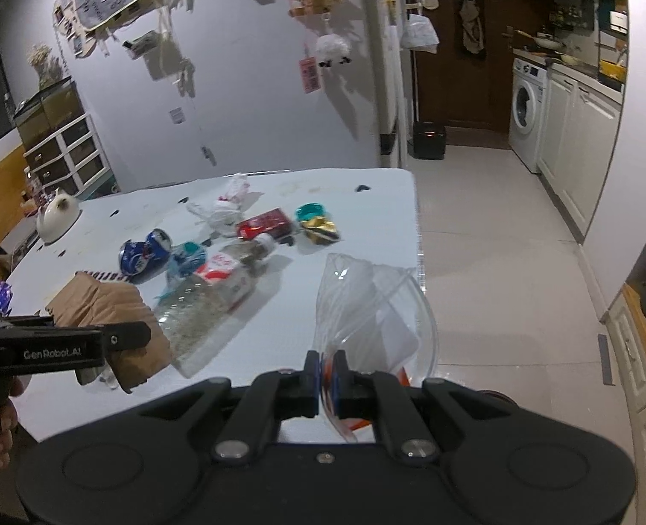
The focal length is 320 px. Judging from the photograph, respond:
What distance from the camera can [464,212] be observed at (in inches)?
68.04

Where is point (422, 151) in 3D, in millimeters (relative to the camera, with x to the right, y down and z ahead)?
(753, -859, 2244)

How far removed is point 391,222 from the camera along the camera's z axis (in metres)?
0.51

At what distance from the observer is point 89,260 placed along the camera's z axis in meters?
0.60

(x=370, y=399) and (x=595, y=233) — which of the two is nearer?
(x=370, y=399)

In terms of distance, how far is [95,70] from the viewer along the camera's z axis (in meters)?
0.82

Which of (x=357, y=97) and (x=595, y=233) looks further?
(x=595, y=233)

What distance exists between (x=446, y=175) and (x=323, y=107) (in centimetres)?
150.0

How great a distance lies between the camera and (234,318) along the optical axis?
0.41m

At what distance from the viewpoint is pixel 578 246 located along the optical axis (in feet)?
4.47

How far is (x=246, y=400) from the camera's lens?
7.6 centimetres

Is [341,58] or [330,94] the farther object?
[330,94]

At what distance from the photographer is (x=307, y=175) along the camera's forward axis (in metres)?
0.67

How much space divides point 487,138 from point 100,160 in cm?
293.3

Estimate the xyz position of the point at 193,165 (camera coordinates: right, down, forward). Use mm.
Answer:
(-485, -367, 1084)

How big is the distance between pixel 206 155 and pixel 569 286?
169.2cm

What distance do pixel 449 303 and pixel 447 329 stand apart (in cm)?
14.5

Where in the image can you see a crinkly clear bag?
[363,308]
